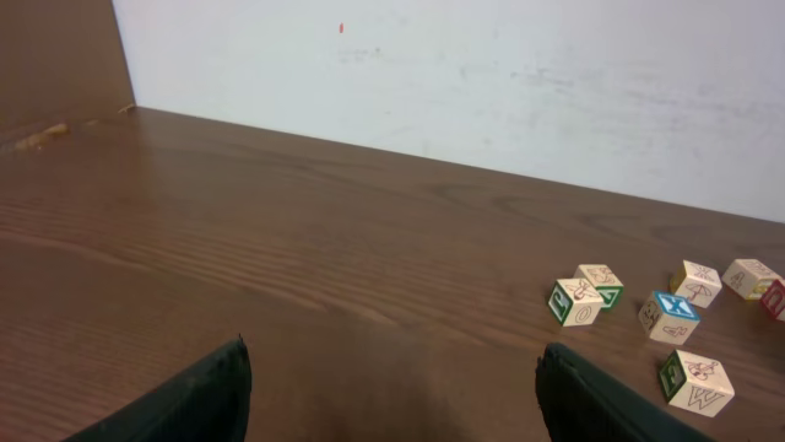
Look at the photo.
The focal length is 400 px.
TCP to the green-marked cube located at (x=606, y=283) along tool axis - 0.22 metres
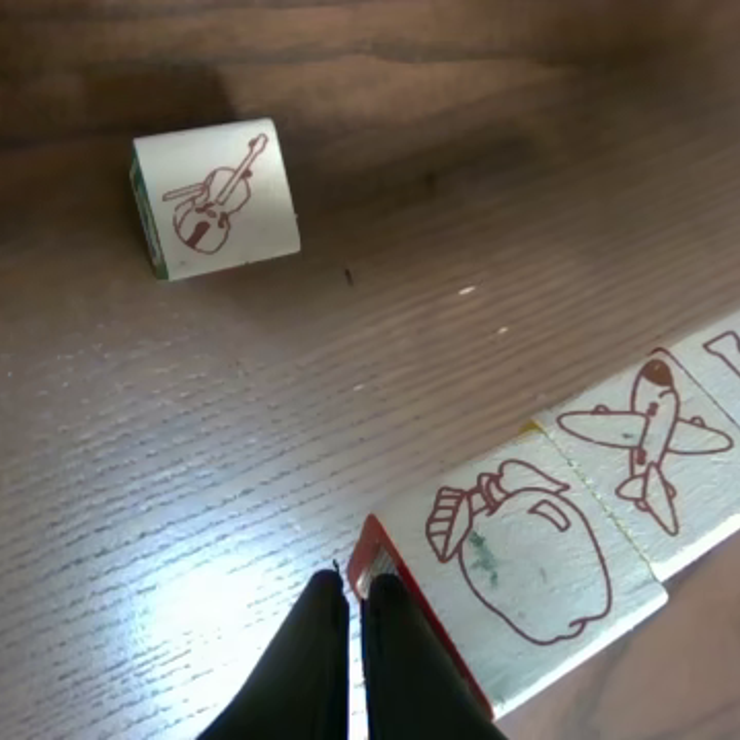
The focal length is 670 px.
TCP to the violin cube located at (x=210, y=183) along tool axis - 0.07 metres
